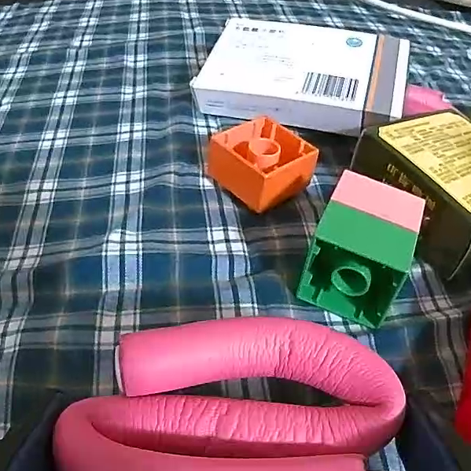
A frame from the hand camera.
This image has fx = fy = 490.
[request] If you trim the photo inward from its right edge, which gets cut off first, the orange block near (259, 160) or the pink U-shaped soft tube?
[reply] the orange block
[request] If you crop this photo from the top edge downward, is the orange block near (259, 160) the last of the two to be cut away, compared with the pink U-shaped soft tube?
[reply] no
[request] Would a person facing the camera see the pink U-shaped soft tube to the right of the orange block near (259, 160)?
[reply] yes
